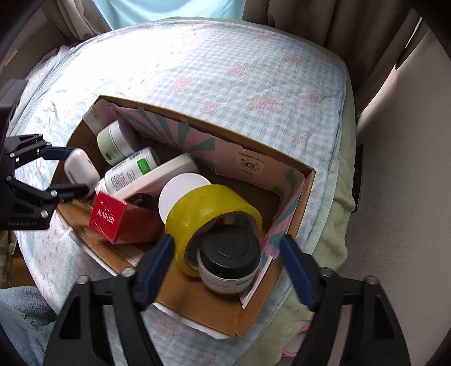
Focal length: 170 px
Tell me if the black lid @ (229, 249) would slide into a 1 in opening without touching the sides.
nope
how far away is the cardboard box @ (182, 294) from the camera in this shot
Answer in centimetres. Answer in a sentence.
From where the picture was taken, the cardboard box @ (182, 294) is about 14.2 cm away.
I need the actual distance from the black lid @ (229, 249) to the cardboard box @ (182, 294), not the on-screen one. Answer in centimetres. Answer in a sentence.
The actual distance between the black lid @ (229, 249) and the cardboard box @ (182, 294) is close to 6.8 cm.
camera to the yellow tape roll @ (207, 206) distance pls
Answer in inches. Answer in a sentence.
In this image, the depth of the yellow tape roll @ (207, 206) is roughly 5.7 in.
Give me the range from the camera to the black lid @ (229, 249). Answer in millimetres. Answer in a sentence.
From where the picture was taken, the black lid @ (229, 249) is about 135 mm away.
